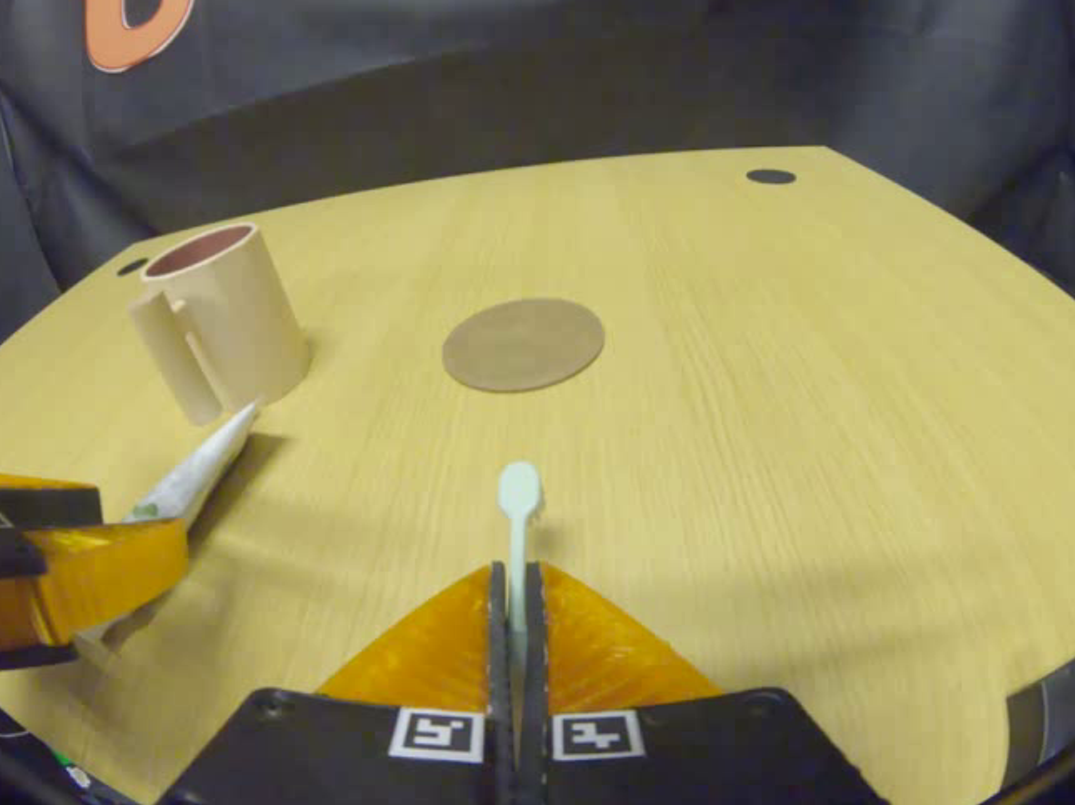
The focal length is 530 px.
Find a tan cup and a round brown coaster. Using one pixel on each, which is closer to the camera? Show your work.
Tan cup: at (214, 320), depth: about 24.5 cm
Round brown coaster: at (525, 340), depth: about 29.3 cm
Compare the depths: 24.5 < 29.3
Closer: tan cup
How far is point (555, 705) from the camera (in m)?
0.07
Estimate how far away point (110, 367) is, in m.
0.36
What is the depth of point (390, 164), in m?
0.67
